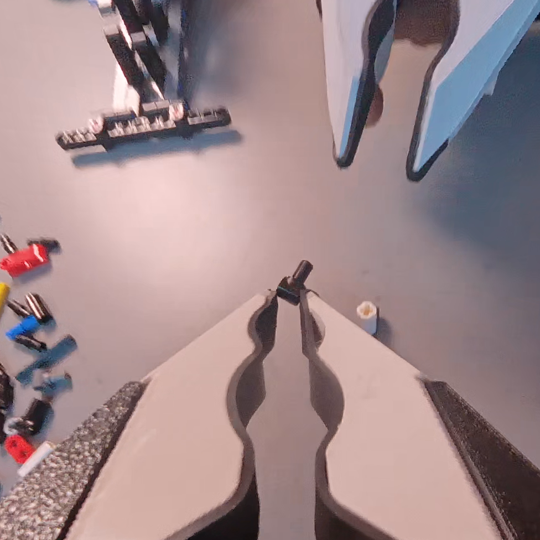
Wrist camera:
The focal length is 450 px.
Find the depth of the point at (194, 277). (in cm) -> That's 22.4 cm.
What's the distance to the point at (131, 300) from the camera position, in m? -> 0.225 m or so.
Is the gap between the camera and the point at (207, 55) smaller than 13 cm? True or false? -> False.
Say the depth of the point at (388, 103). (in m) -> The point at (388, 103) sits about 0.258 m away.
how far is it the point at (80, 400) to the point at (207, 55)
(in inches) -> 8.9 in or so.
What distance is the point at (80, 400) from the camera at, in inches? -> It's 7.9 in away.
